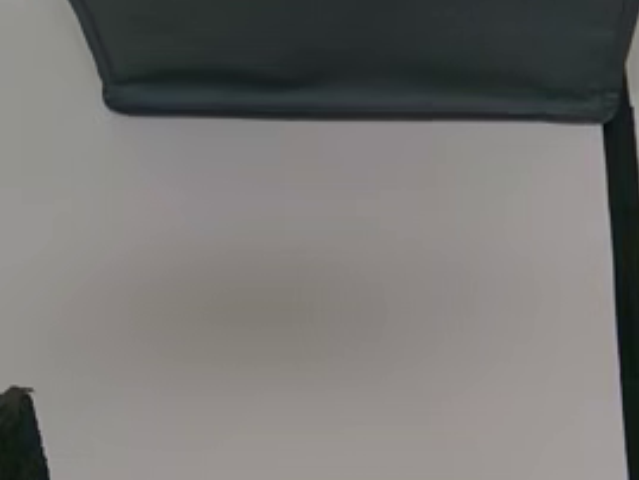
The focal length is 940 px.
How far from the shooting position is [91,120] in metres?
0.560

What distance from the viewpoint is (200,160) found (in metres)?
0.539

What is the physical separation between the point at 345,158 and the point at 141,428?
0.185 meters

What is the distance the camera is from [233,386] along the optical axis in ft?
1.526

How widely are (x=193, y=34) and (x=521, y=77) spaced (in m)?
0.174

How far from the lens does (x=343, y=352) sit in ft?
1.541

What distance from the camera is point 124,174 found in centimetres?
53.8

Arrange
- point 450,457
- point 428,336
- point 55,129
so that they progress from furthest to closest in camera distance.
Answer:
point 55,129
point 428,336
point 450,457

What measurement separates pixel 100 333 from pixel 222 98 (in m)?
0.149

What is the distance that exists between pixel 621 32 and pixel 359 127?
15.2 cm

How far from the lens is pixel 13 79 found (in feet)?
1.905

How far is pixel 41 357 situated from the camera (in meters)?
0.483

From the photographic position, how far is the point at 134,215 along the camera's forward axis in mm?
524

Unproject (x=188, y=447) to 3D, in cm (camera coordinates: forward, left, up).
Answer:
(45.0, 6.2, -10.0)

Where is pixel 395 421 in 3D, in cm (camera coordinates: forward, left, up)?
(44.8, -3.7, -8.8)

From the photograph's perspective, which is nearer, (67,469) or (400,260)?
(67,469)

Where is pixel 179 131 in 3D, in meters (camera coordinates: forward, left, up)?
(0.551, 0.077, 0.059)

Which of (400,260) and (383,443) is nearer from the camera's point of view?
(383,443)

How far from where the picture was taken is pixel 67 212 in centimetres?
52.8

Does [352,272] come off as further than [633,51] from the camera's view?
No

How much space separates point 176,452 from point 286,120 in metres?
0.202

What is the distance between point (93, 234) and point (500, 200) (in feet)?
0.718

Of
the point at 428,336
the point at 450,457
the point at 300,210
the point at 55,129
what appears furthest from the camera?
the point at 55,129
